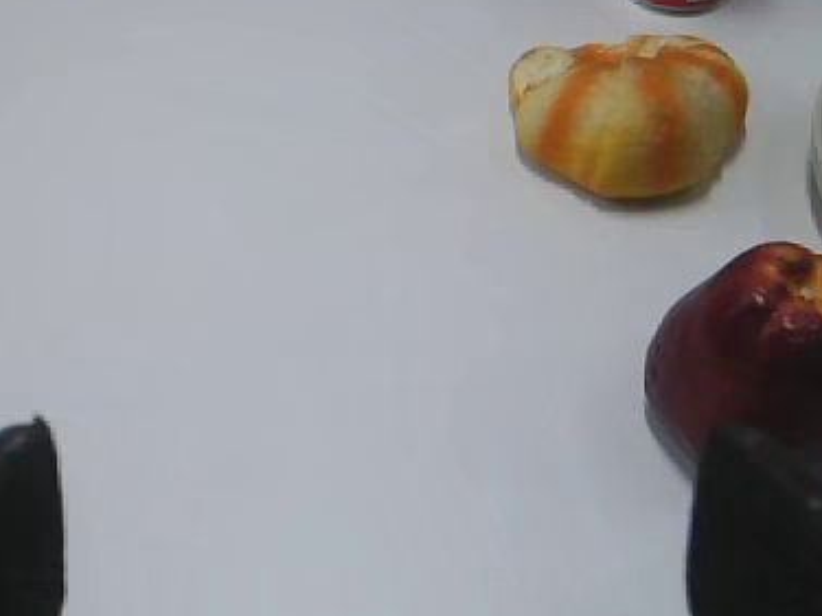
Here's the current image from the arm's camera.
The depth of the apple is 327 millimeters.
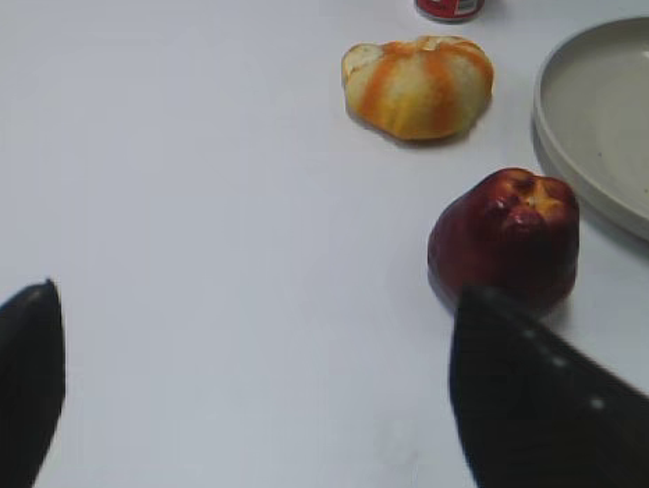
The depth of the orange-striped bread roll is 433 millimeters.
